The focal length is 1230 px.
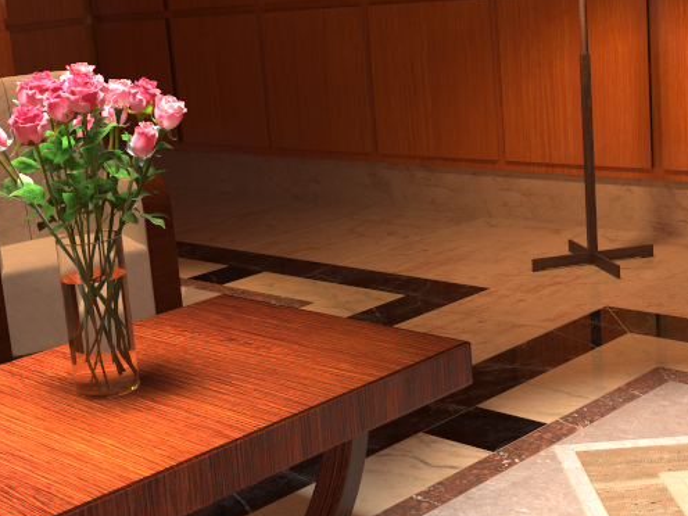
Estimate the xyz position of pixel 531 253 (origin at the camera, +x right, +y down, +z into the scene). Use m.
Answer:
(0.78, -0.02, 5.23)

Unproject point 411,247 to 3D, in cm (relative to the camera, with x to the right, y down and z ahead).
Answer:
(30, -5, 551)

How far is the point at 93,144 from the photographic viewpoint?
2.01m

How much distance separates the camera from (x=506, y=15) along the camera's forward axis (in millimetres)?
5601

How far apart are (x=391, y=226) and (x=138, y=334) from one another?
3479 mm

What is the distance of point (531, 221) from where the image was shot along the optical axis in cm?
583

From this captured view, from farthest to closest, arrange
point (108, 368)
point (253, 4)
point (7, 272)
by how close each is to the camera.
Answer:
point (253, 4) → point (7, 272) → point (108, 368)

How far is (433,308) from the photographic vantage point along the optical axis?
453cm

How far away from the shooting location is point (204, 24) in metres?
7.06

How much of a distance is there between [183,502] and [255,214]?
4.73 metres

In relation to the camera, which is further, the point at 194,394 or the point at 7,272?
the point at 7,272

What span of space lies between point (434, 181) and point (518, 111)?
26.5 inches

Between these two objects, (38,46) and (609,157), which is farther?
(38,46)

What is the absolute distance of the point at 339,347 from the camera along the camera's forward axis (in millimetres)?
2379

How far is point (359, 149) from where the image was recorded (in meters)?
6.42

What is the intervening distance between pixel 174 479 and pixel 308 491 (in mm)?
1210

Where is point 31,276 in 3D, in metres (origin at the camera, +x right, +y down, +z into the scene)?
(-1.07, 0.06, 4.13)

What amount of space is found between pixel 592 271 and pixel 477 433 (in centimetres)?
171

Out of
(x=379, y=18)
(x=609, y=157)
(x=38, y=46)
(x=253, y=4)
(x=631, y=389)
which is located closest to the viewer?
(x=631, y=389)

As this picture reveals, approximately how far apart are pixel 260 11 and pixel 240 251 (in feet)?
5.54

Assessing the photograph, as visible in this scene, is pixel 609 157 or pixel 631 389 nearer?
pixel 631 389

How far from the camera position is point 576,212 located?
18.5 ft

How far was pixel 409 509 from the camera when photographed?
290 centimetres
